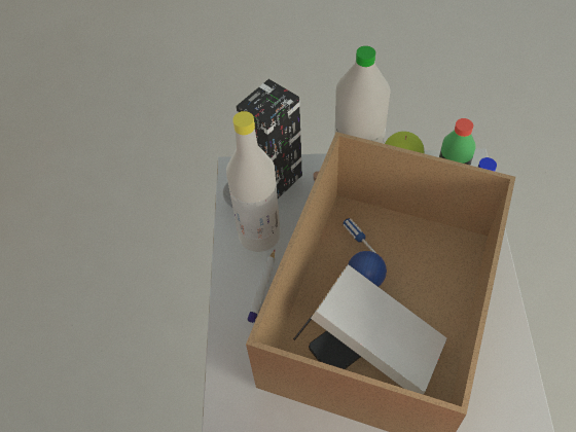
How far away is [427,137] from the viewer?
82.73 inches

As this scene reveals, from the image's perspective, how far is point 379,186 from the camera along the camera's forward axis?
1.148m

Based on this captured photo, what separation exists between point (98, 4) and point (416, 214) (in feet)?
6.094

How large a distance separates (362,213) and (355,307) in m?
0.251

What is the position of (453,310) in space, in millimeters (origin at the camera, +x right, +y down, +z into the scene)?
(276, 157, 1072)

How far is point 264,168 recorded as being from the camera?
99.7 centimetres

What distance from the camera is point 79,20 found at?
98.14 inches

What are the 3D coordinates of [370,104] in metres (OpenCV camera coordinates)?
(0.131, -0.176, 1.021)

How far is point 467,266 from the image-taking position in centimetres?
111.7

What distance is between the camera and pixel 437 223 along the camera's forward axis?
117.0 cm

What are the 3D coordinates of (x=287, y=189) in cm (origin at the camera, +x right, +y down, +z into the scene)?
(-0.1, -5.0, 122.9)

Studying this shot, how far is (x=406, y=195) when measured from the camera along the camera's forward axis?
3.744 feet

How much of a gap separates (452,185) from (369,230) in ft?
0.573

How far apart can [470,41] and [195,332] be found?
1.453 metres

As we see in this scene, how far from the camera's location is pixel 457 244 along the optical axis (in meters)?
1.144

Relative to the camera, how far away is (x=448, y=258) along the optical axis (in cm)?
112.8

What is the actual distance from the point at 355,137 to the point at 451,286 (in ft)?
0.991

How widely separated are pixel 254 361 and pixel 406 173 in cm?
41.1
